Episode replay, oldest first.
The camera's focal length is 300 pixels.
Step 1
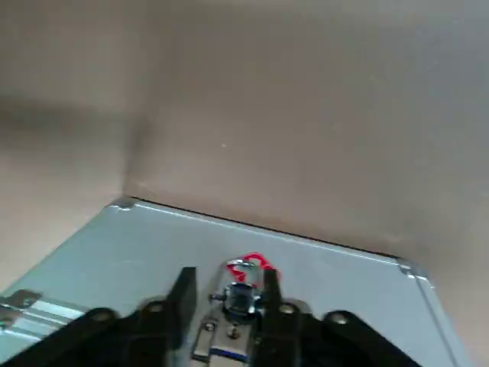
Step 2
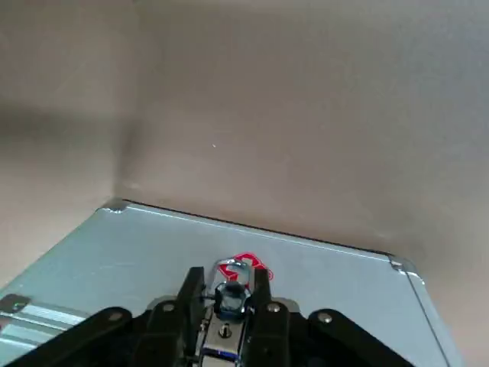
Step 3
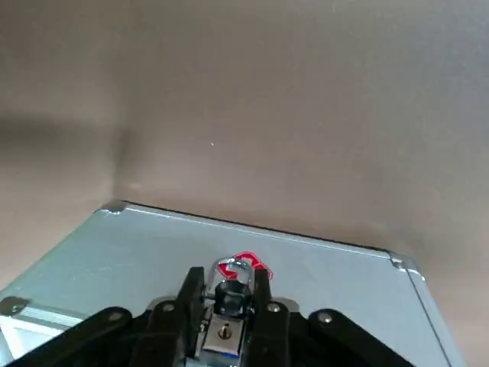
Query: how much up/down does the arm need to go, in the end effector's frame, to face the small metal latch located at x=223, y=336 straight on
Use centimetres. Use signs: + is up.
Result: -0.8
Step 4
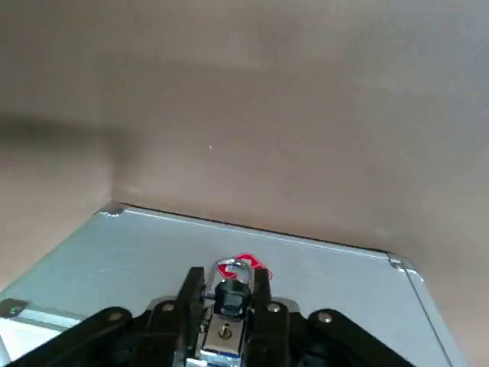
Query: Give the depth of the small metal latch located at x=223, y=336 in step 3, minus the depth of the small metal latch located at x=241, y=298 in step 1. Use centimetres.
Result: -2.5
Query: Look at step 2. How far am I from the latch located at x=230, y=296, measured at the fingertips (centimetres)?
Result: 2.3
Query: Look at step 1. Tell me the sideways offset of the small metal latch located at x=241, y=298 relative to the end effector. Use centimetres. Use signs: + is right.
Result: 0.6
